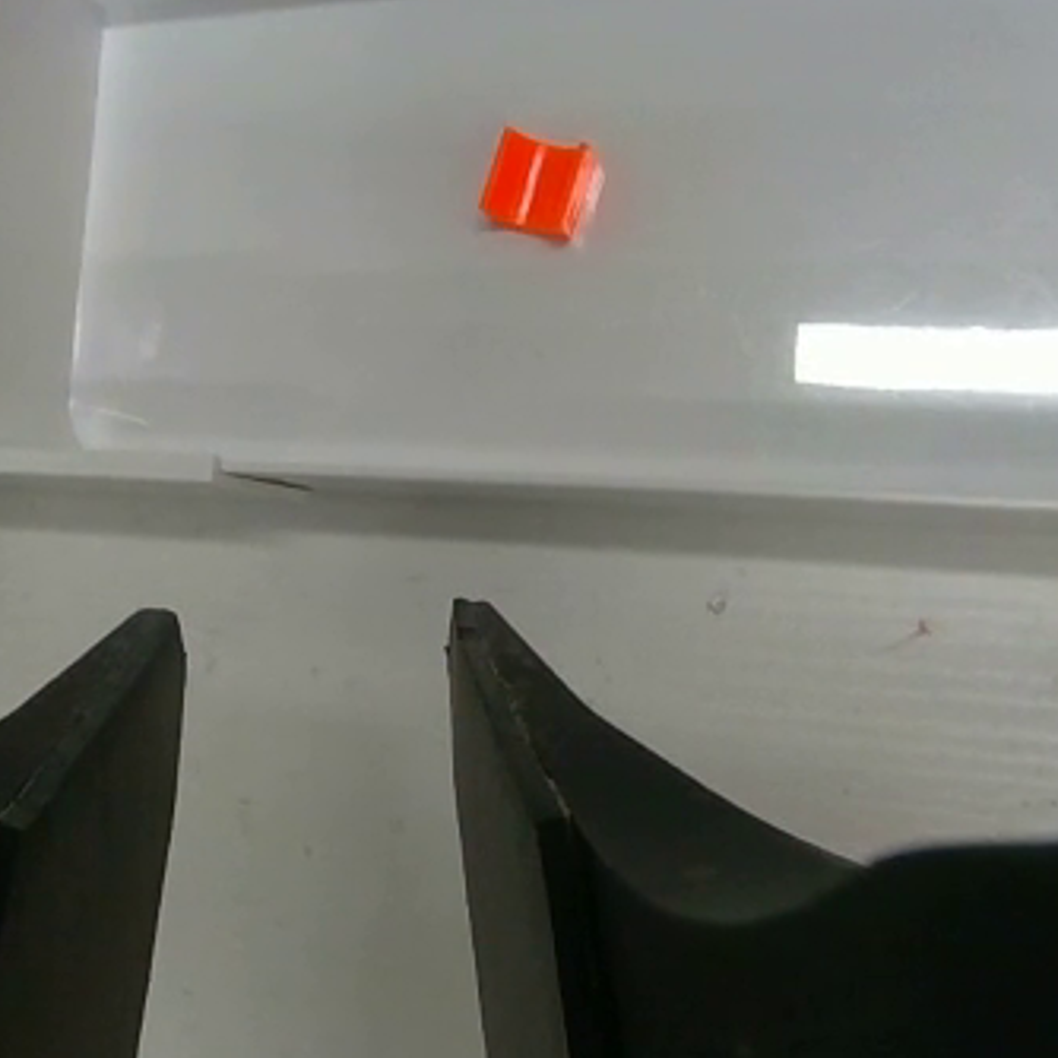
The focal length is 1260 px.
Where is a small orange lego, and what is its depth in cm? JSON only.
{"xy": [546, 185], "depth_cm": 22.4}
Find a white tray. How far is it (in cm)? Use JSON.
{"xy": [1008, 74], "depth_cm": 20.3}
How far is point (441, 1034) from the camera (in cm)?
22.7
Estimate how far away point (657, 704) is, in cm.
21.8
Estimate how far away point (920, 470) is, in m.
0.204
